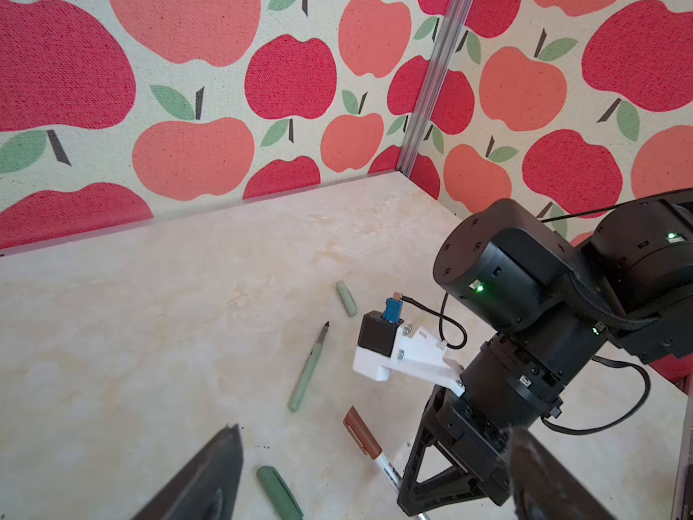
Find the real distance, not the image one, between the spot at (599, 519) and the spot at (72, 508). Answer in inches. 14.9 inches
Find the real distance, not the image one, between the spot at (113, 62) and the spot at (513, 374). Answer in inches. 21.3 inches
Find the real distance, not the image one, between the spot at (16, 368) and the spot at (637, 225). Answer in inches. 21.2 inches
